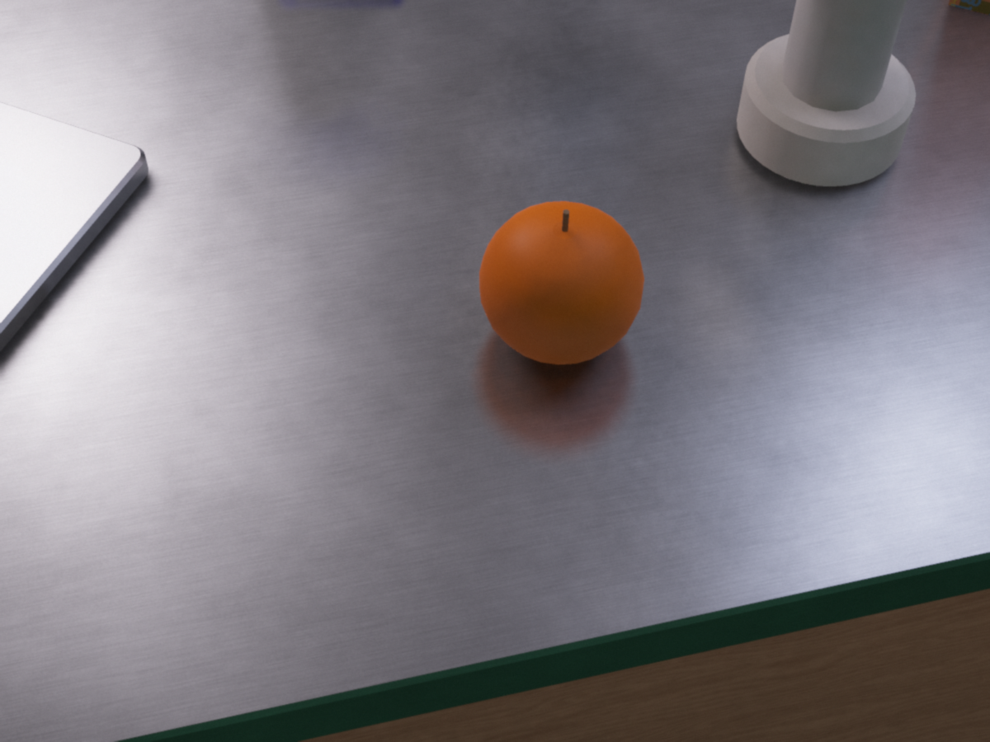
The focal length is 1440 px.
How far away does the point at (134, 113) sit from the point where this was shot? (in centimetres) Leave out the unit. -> 69.6
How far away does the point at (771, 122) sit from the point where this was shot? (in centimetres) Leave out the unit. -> 65.2
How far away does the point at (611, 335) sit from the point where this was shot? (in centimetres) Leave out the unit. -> 57.4
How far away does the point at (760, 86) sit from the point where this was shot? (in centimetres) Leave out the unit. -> 66.0
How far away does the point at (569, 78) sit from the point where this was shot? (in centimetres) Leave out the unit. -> 71.5
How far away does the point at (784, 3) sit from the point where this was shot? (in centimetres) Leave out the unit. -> 75.4
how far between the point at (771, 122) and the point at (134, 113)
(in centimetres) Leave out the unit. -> 30.4
